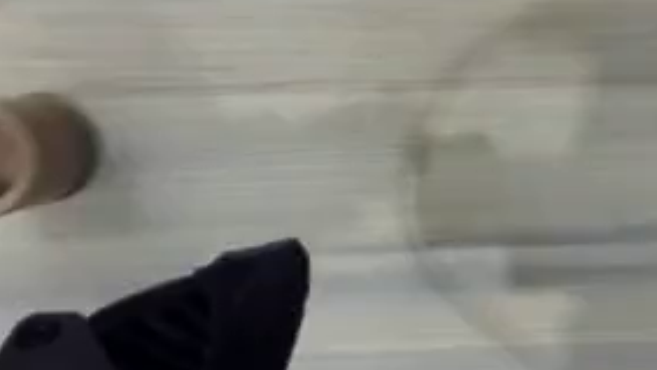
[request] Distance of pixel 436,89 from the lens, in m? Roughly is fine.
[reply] 0.46 m
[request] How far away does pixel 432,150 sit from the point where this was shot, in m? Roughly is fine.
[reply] 0.47 m
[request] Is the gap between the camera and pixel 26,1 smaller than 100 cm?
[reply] yes
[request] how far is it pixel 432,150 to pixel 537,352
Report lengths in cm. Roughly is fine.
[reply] 13 cm
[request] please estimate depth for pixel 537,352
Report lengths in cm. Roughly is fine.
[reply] 47 cm
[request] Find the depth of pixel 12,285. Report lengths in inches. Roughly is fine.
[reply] 20 in
